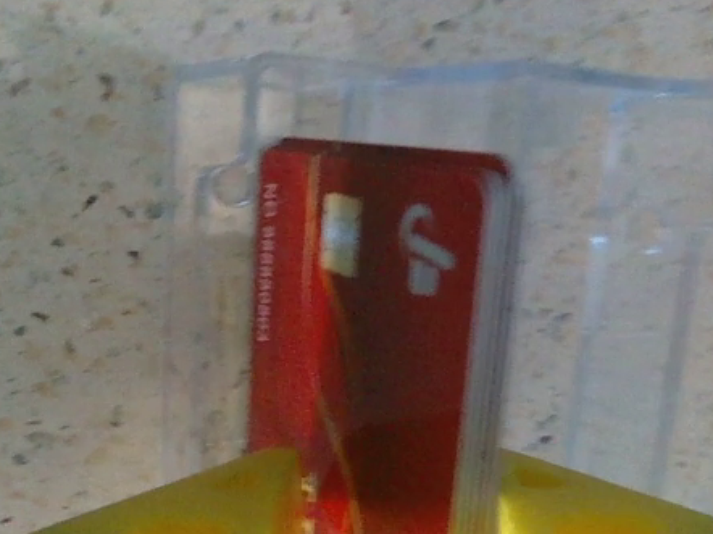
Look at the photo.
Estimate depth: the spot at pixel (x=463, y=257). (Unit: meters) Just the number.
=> 0.071
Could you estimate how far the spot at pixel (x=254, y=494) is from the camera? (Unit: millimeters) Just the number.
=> 77
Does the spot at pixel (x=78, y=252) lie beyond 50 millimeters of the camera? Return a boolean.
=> true
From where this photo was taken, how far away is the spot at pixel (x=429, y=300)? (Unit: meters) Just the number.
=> 0.075
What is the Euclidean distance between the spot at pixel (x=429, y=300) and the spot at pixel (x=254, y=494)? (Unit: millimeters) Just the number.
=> 31
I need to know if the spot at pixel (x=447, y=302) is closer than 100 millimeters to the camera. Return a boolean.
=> true
